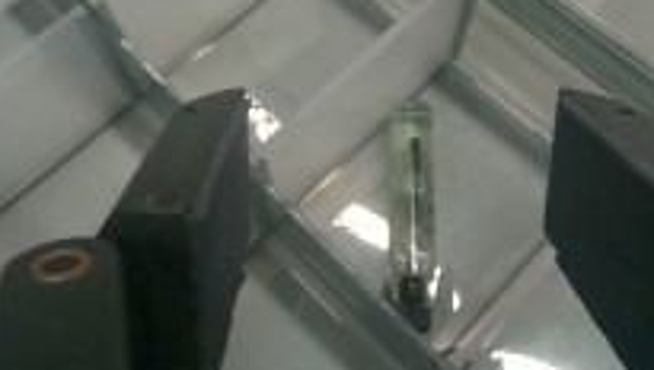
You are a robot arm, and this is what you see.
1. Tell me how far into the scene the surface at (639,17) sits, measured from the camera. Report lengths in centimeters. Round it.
18 centimeters
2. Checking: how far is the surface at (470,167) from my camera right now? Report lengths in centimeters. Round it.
16 centimeters
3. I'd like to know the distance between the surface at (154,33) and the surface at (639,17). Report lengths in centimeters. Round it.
12 centimeters
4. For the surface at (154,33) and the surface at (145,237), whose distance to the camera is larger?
the surface at (154,33)
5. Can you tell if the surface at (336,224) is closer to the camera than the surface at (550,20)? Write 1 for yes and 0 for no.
0
